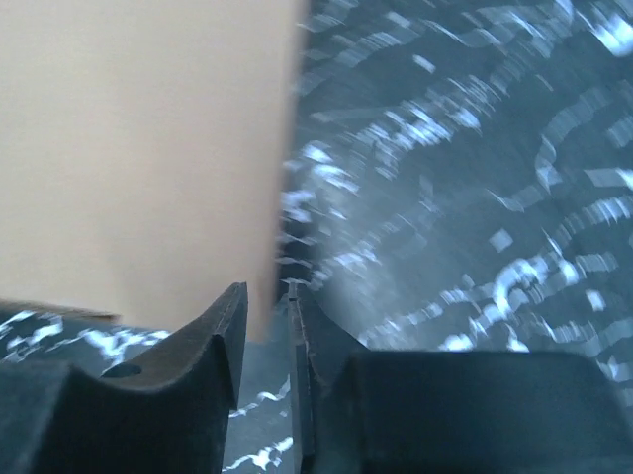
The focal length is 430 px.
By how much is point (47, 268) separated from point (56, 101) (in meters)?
0.069

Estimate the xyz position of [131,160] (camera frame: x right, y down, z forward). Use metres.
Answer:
(-0.076, -0.031, 0.169)

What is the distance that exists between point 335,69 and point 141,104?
0.352 ft

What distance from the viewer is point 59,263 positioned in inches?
6.69

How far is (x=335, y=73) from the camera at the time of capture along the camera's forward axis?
230 mm

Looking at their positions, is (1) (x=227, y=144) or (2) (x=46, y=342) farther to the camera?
(2) (x=46, y=342)

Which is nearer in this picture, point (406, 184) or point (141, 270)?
point (141, 270)

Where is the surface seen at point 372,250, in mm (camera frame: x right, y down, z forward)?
(29, 7, 233)

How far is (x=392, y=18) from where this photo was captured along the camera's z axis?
230mm

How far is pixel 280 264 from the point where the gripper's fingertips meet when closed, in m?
0.084

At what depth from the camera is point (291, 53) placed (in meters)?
0.169

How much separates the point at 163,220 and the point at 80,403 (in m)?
0.143

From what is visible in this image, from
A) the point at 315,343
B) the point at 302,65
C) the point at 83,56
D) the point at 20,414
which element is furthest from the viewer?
the point at 302,65

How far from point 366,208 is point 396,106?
57 millimetres

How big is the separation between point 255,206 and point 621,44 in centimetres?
21.1

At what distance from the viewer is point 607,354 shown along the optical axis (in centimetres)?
23.8

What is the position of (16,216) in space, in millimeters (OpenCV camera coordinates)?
(-125, -8, 169)

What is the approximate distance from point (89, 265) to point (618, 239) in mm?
262

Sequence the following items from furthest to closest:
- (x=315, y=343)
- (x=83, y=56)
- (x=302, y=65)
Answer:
1. (x=302, y=65)
2. (x=83, y=56)
3. (x=315, y=343)

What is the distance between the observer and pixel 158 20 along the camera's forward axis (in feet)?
0.547

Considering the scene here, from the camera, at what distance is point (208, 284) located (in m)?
0.174

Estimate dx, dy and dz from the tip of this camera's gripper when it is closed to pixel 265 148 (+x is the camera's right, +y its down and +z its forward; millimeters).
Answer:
(-3, -55, 23)

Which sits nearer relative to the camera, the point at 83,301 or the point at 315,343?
the point at 315,343

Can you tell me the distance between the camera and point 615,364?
238 millimetres

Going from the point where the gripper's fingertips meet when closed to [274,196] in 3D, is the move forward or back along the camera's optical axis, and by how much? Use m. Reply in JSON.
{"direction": "forward", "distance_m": 0.026}

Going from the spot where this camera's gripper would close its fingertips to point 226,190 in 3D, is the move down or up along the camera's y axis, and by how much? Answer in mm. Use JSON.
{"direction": "up", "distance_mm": 38}

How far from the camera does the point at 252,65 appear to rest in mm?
169
